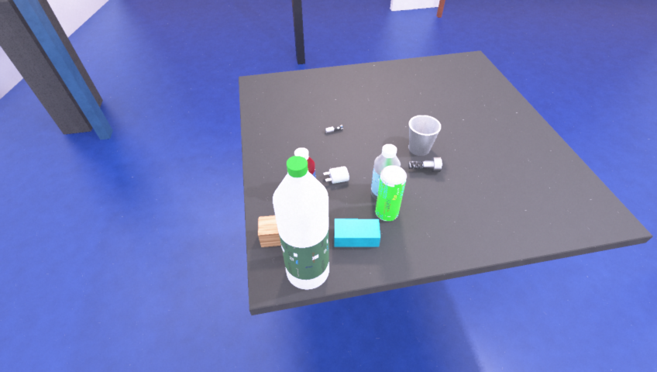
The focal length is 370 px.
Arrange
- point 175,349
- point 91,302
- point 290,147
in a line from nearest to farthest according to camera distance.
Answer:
point 290,147, point 175,349, point 91,302

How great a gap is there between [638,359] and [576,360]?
0.771ft

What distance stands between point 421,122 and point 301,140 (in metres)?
0.328

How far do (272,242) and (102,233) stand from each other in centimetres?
137.0

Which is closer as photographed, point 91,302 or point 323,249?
point 323,249

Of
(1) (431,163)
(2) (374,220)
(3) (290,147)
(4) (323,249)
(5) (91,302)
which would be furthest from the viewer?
(5) (91,302)

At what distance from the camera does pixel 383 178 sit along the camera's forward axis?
0.747m

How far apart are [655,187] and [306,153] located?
2.086 m

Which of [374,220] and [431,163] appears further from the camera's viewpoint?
[431,163]

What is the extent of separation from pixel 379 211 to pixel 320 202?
293 millimetres

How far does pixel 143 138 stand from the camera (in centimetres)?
221.1

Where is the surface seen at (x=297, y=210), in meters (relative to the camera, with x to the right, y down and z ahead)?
(-0.046, 0.037, 0.549)

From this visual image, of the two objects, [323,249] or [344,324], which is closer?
[323,249]

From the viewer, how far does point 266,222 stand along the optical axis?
780 millimetres

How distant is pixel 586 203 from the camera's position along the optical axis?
2.846 ft

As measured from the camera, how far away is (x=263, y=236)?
765 mm

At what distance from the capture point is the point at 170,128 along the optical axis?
227.2cm

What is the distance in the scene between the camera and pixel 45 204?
6.142 ft

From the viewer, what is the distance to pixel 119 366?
1356 mm

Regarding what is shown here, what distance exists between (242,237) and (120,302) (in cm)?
55.8

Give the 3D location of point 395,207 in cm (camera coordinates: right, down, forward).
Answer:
(14.6, 4.7, 79.8)

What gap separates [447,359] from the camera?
136.5 centimetres

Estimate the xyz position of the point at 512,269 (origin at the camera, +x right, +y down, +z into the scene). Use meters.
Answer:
(0.811, 0.367, 1.610)
